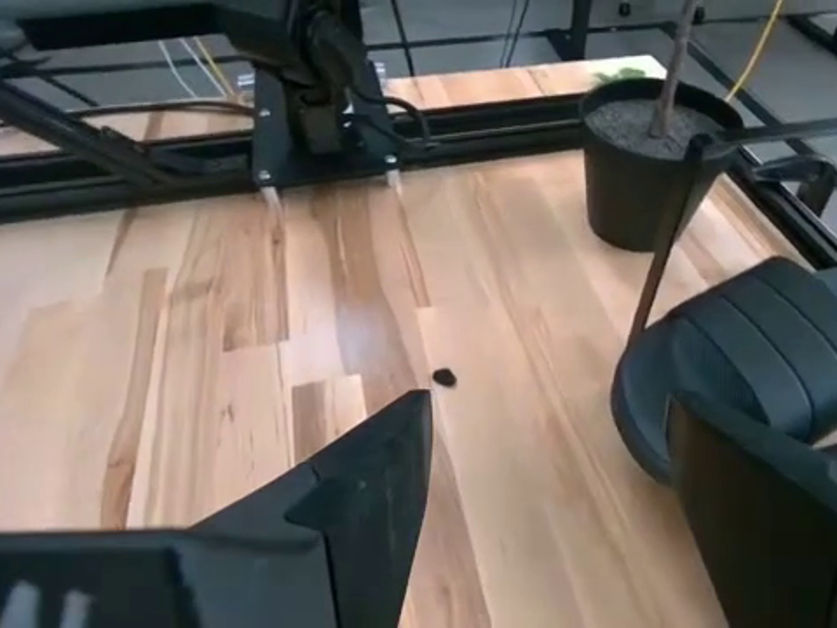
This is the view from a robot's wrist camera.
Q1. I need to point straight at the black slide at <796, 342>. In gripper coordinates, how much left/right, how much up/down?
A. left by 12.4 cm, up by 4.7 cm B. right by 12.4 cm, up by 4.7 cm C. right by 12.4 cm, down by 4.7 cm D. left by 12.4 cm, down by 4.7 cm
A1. C

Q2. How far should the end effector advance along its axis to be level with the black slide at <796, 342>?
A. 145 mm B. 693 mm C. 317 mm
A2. A

